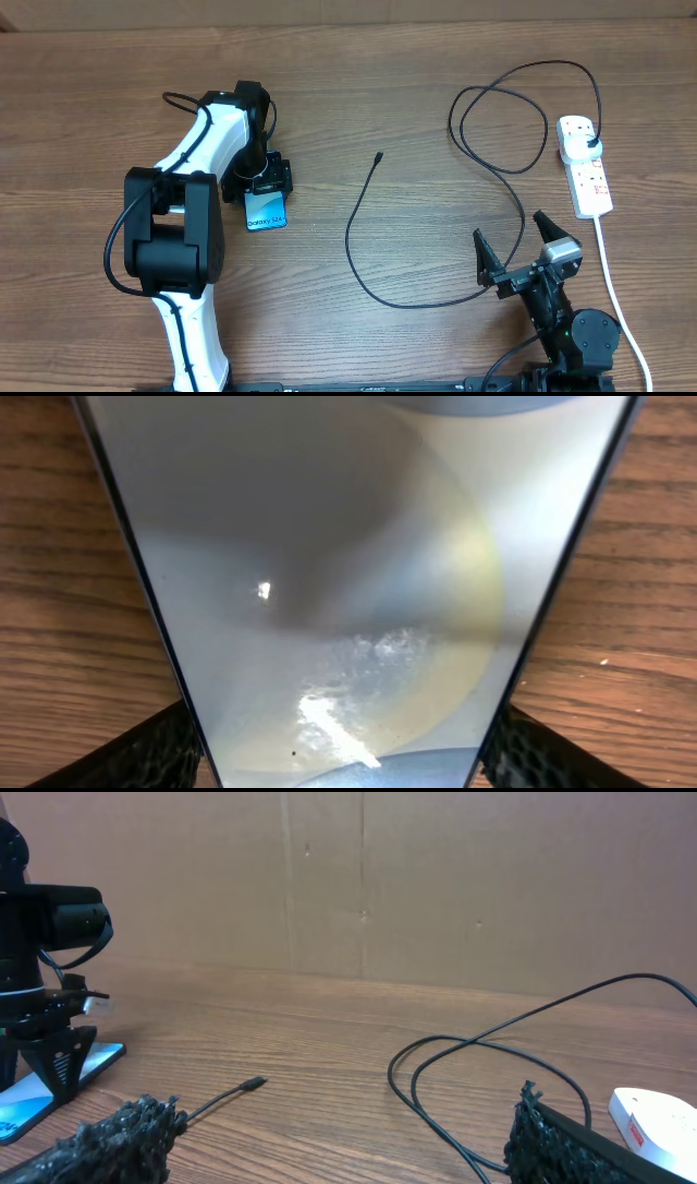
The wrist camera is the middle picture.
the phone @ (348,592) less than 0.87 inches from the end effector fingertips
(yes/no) no
